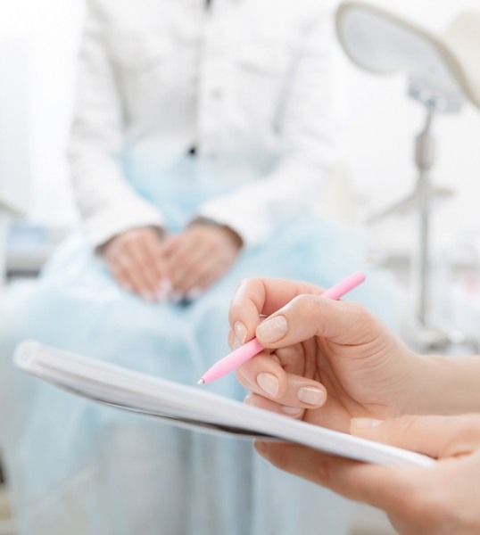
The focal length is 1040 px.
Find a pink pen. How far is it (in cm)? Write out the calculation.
Pixel: (257, 346)
Opposite edges: (198, 383), (362, 273)
Apparent size = √((362 - 198)² + (383 - 273)²) = 197 px
Real size ≈ 14.5 cm
Depth = focal length × real size / apparent size = 1040 × 14.5 / 197 = 76.5 cm
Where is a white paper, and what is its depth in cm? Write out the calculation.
Pixel: (193, 405)
Opposite edges: (14, 358), (432, 462)
Apparent size = √((432 - 14)² + (462 - 358)²) = 431 px
Real size ≈ 28.3 cm
Depth = focal length × real size / apparent size = 1040 × 28.3 / 431 = 68.3 cm
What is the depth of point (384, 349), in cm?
80.1
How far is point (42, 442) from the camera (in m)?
1.140
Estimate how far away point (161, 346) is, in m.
1.111
